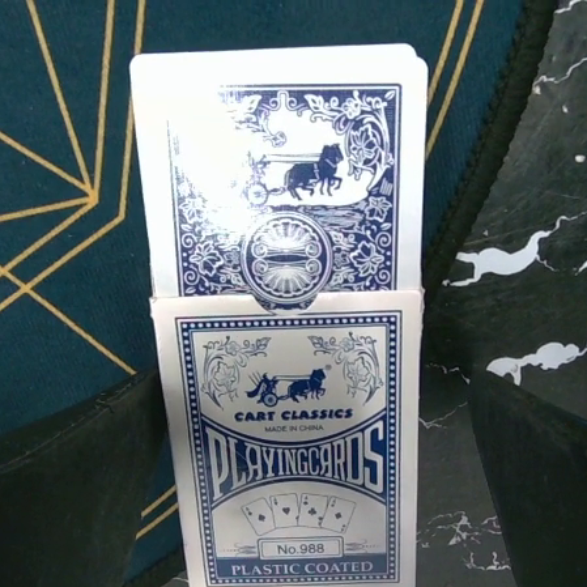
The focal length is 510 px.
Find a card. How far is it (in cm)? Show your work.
Location: (284, 156)
Endpoints: (143, 185), (421, 174)
Apparent size = √((421 - 143)² + (185 - 174)²) = 278 px
Real size ≈ 6.4 cm
Depth = focal length · real size / apparent size = 510 · 6.4 / 278 = 11.7 cm
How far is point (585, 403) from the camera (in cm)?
15.8
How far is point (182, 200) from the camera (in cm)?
11.8
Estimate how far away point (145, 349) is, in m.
0.146
